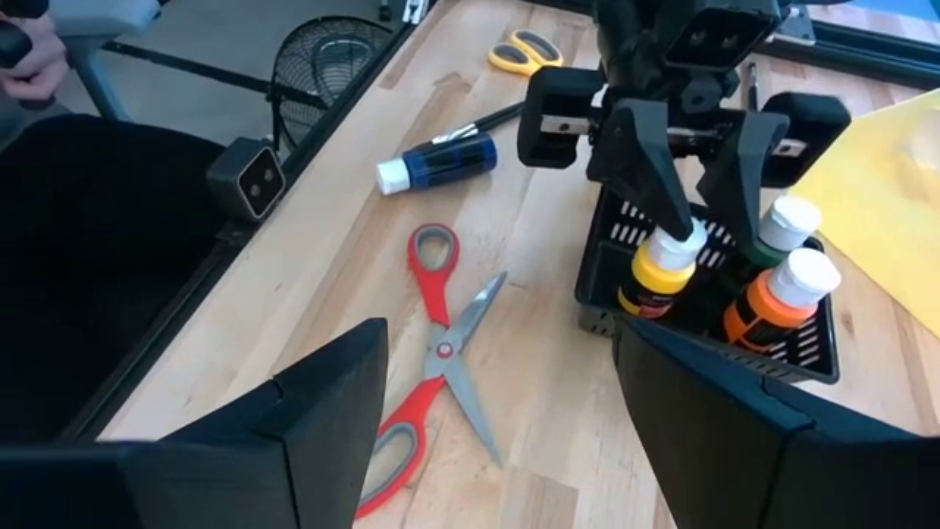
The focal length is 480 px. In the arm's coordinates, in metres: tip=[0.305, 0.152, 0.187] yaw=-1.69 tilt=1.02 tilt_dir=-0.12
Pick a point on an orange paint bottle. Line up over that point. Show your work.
Orange paint bottle: at (767, 300)
Going straight down, the gripper lands at: (486, 512)
Offset right in the image ≈ 0.159 m
Offset up in the image ≈ 0.095 m
Image right, in the arm's axes = (cos(yaw), sin(yaw)) = (cos(-1.69), sin(-1.69)) = (-0.119, -0.993)
Image up, in the arm's axes = (-sin(yaw), cos(yaw)) = (0.993, -0.119)
Move = offset right · image right + offset up · image up = 0.159 · (-0.119, -0.993) + 0.095 · (0.993, -0.119) = (0.075, -0.169) m
Goal = tip + move = (0.305, 0.152) + (0.075, -0.169) = (0.380, -0.017) m
Distance to move = √(0.075² + (-0.169)²) = 0.185 m
Already lined up (within 0.02 m)? 0.185 ≥ 0.02, so no
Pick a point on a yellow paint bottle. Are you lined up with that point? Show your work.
Yellow paint bottle: at (657, 272)
Going straight down, the gripper lands at: (486, 512)
Offset right in the image ≈ 0.097 m
Offset up in the image ≈ 0.109 m
Image right, in the arm's axes = (cos(yaw), sin(yaw)) = (cos(-1.69), sin(-1.69)) = (-0.119, -0.993)
Image up, in the arm's axes = (-sin(yaw), cos(yaw)) = (0.993, -0.119)
Move = offset right · image right + offset up · image up = 0.097 · (-0.119, -0.993) + 0.109 · (0.993, -0.119) = (0.097, -0.109) m
Goal = tip + move = (0.305, 0.152) + (0.097, -0.109) = (0.402, 0.043) m
Distance to move = √(0.097² + (-0.109)²) = 0.146 m
Lined up (within 0.02 m)? 0.146 ≥ 0.02, so no
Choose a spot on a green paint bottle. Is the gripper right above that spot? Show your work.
Green paint bottle: at (777, 232)
Going straight down, the gripper lands at: (486, 512)
Offset right in the image ≈ 0.171 m
Offset up in the image ≈ 0.131 m
Image right, in the arm's axes = (cos(yaw), sin(yaw)) = (cos(-1.69), sin(-1.69)) = (-0.119, -0.993)
Image up, in the arm's axes = (-sin(yaw), cos(yaw)) = (0.993, -0.119)
Move = offset right · image right + offset up · image up = 0.171 · (-0.119, -0.993) + 0.131 · (0.993, -0.119) = (0.110, -0.185) m
Goal = tip + move = (0.305, 0.152) + (0.110, -0.185) = (0.415, -0.033) m
Distance to move = √(0.110² + (-0.185)²) = 0.215 m
Lined up (within 0.02 m)? 0.215 ≥ 0.02, so no
